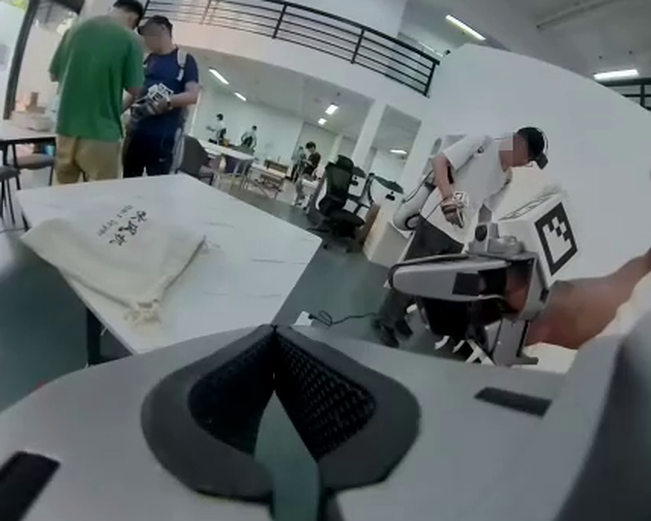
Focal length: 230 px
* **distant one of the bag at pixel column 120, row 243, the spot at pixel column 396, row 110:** the spot at pixel column 396, row 110
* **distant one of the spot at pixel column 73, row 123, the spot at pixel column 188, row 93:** the spot at pixel column 188, row 93
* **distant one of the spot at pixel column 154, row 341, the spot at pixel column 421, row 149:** the spot at pixel column 421, row 149
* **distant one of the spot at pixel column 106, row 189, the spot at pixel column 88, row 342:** the spot at pixel column 88, row 342
